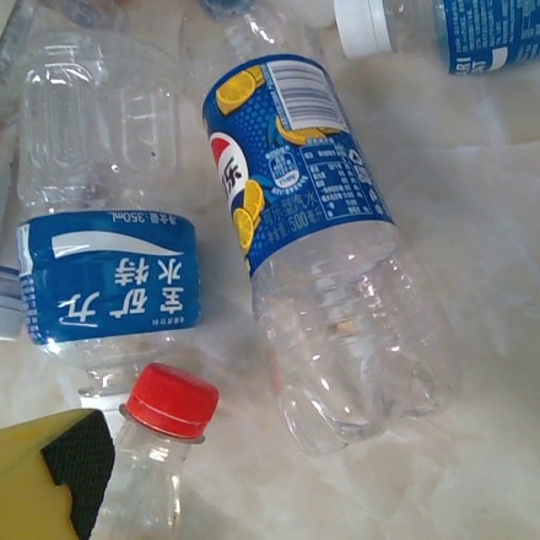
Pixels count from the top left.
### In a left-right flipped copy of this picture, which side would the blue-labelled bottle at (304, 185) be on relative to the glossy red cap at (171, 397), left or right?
Left.

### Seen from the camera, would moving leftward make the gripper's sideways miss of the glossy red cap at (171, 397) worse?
No.

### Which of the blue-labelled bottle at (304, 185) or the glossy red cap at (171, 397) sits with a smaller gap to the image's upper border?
The blue-labelled bottle.

